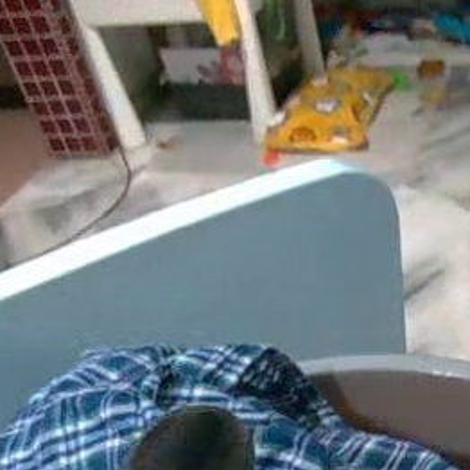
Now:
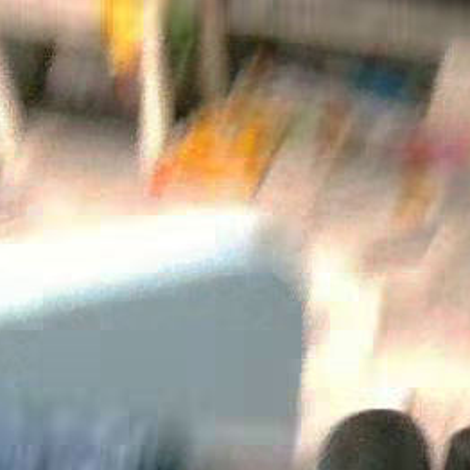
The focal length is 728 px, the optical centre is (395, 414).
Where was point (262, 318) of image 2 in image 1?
[353, 233]
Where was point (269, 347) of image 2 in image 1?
[363, 261]
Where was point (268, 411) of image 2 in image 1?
[370, 325]
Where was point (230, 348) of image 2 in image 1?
[326, 265]
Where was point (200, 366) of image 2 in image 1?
[300, 285]
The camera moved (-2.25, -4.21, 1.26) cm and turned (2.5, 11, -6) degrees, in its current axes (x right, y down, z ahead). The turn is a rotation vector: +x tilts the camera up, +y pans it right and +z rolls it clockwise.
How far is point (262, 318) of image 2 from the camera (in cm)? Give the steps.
In image 1: (353, 233)
Lens distortion: small
With the camera's turn undone = (353, 233) rotated by (-2.5, -11, 6) degrees = (229, 251)
Shift in y = 251 - 318 = -67 px
Pixels from centre = 251 - 414 = -163 px
Depth = (focal length × move down - pixels from centre × move ahead) / shift = (728 × (-4.21) - (-163) × 1.26) / (-67) = (-3064.88 - (-205.38)) / (-67) = -2859.5 / (-67) = 42.7 cm
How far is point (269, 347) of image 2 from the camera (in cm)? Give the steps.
In image 1: (363, 261)
Lens distortion: small
With the camera's turn undone = (363, 261) rotated by (-2.5, -11, 6) degrees = (236, 281)
Shift in y = 281 - 347 = -66 px
Pixels from centre = 281 - 414 = -133 px
Depth = (focal length × move down - pixels from centre × move ahead) / shift = (728 × (-4.21) - (-133) × 1.26) / (-66) = (-3064.88 - (-167.58)) / (-66) = -2897.3 / (-66) = 43.9 cm
